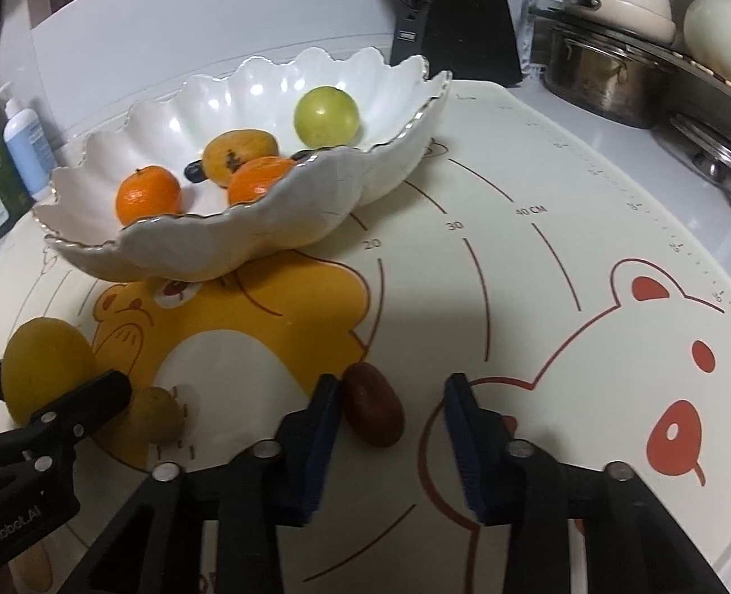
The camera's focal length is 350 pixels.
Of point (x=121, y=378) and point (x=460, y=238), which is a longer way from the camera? Point (x=460, y=238).
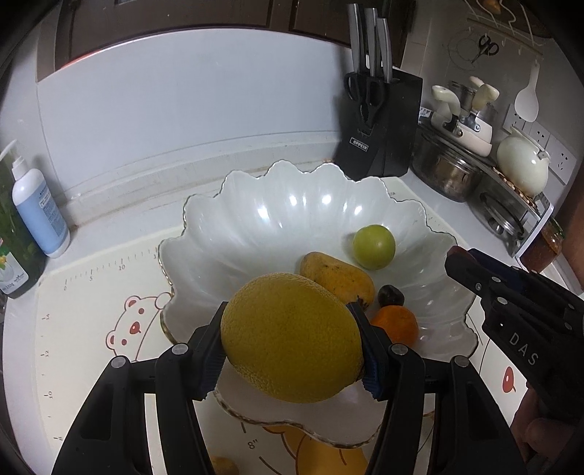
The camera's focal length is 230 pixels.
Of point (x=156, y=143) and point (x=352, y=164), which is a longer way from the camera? Point (x=352, y=164).
